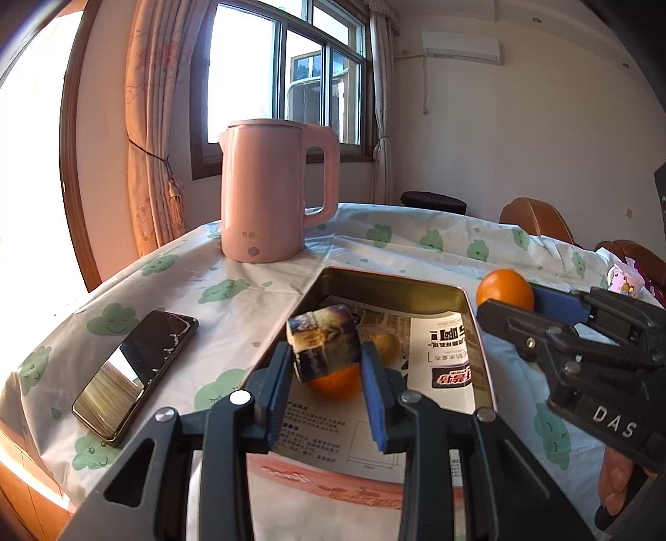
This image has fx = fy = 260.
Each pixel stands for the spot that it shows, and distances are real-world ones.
distance pixel (483, 192) to pixel (211, 152):
2316 mm
nearest to cam (pixel (211, 152)|pixel (176, 95)):
Pixel (176, 95)
pixel (499, 299) depth from viewpoint:
112 mm
pixel (483, 192) camera depth:
1998 mm
pixel (537, 219) camera distance:
1022 mm
d(pixel (351, 124), pixel (499, 299)):
2357 mm
pixel (184, 363) distance to camera:
193 mm
